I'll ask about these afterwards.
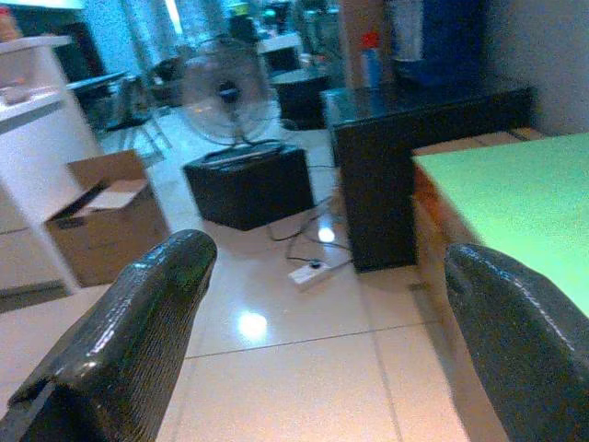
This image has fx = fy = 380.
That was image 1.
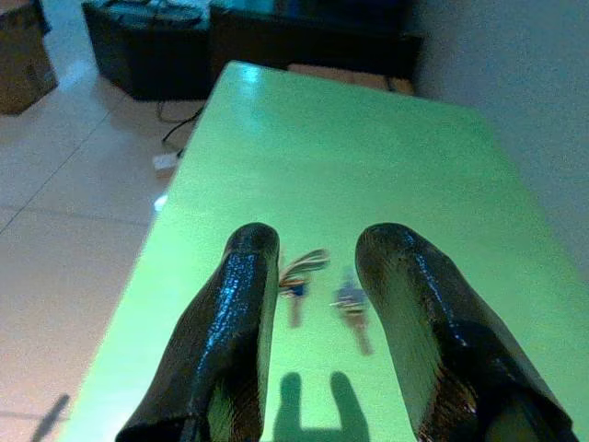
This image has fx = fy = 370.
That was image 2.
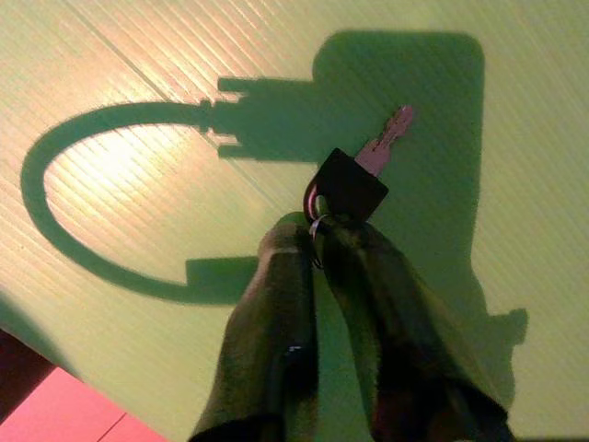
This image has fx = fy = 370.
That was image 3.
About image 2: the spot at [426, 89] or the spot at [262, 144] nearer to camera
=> spot at [262, 144]
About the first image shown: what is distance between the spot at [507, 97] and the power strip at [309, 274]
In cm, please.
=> 77.5
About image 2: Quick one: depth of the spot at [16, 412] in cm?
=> 72.1
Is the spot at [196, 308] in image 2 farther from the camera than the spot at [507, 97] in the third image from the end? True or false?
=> false
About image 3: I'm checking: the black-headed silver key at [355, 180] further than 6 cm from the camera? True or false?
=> true
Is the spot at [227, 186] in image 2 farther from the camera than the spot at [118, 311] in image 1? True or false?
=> true
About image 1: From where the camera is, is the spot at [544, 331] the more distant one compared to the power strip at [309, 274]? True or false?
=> false
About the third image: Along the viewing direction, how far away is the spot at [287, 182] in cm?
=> 10.8
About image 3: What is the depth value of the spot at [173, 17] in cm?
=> 9.4
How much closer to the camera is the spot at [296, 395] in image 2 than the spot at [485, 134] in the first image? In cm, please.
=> 76.0
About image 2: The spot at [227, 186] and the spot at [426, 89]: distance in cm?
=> 61.6
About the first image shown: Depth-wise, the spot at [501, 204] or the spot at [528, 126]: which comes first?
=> spot at [501, 204]
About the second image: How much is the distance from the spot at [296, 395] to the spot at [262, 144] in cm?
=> 30.5
